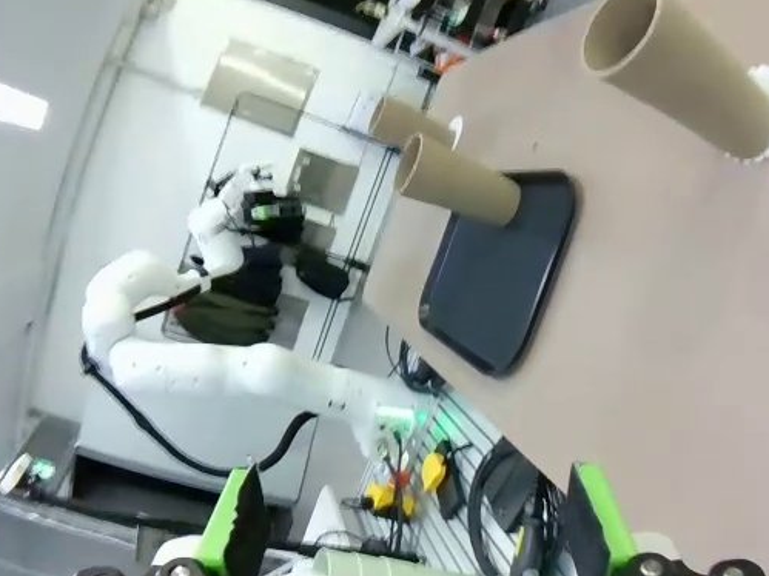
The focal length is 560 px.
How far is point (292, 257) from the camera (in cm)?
444.1
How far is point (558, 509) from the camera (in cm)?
69.1
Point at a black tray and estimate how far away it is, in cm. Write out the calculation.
Position in the image: (489, 279)
Edges: (461, 354), (532, 172)
Size in the image = sqrt((532 - 461)**2 + (354 - 172)**2) = 195 px
Real size ~ 26.4 cm
Distance from the camera = focal length * real size / size in the image = 560 * 26.4 / 195 = 75.8 cm
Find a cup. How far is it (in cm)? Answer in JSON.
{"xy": [648, 45], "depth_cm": 30.1}
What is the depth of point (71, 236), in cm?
399.6
